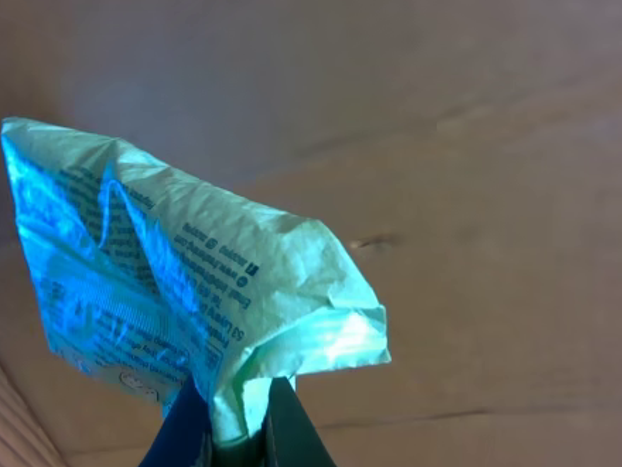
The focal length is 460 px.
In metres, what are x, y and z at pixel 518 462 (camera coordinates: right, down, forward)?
(0.096, 0.107, 0.229)

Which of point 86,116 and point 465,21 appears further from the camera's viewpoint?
point 86,116

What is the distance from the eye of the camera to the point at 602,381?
205mm

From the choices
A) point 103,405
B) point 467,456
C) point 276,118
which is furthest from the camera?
point 103,405

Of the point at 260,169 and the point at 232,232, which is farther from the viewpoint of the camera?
the point at 260,169

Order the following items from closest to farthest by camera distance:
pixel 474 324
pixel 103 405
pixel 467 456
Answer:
pixel 474 324 → pixel 467 456 → pixel 103 405

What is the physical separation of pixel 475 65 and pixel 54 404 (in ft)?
0.93

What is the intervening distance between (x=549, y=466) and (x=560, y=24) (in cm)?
19.1

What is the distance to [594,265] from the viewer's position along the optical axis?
184mm

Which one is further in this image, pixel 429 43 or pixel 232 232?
pixel 429 43

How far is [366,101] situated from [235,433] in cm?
13.2

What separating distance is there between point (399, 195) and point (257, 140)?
0.194 ft

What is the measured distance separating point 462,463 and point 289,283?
0.674 ft

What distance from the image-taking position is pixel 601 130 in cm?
16.5

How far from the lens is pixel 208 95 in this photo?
177mm

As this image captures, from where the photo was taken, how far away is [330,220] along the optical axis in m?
0.19

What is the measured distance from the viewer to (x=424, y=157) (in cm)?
17.6

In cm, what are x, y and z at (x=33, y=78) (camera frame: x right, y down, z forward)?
(-12.1, -6.8, 18.4)

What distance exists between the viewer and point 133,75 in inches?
7.00

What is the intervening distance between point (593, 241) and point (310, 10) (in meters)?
0.13

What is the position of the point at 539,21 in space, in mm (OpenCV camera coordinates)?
(71, -67, 154)

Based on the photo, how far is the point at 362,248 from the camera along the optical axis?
0.636 feet

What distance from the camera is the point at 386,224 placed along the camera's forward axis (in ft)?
0.62
